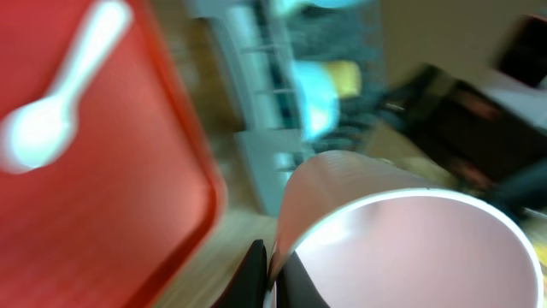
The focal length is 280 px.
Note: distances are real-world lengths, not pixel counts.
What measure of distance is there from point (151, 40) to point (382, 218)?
257 millimetres

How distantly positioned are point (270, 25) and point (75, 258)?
0.287 metres

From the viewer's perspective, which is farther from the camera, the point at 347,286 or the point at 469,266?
the point at 347,286

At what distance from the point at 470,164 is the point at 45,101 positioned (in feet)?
1.081

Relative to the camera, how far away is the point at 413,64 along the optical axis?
0.727 m

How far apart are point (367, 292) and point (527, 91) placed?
0.645 feet

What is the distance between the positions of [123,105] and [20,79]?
0.073 meters

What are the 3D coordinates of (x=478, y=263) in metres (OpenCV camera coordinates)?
(0.068, 0.036, 0.091)

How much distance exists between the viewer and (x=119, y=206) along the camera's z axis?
0.251 m

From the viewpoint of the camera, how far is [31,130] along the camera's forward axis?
189 millimetres

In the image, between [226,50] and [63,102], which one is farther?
[226,50]

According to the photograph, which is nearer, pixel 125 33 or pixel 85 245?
pixel 85 245

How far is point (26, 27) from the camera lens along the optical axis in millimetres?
194

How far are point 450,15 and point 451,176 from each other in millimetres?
590

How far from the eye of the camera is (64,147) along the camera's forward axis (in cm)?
21.4

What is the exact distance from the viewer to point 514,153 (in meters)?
0.206

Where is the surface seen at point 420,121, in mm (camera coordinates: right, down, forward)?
(135, -31, 254)

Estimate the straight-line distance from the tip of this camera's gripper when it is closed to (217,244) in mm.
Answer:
289

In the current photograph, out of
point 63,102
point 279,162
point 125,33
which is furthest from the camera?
point 279,162

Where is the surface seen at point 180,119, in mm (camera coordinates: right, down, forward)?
(-102, -39, 303)

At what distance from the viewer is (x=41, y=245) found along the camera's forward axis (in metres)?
0.204

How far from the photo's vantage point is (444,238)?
10.2cm

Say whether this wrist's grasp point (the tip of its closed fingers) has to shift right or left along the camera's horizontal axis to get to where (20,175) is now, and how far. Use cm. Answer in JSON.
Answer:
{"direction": "left", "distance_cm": 17.7}

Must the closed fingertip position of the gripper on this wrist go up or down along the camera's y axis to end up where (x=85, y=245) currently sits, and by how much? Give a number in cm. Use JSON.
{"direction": "down", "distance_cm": 4.2}

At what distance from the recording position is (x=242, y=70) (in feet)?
1.101

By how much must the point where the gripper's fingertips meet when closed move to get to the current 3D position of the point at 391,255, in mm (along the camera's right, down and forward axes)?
(52, 10, 24)

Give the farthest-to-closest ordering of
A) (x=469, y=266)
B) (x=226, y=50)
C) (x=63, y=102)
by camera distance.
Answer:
1. (x=226, y=50)
2. (x=63, y=102)
3. (x=469, y=266)
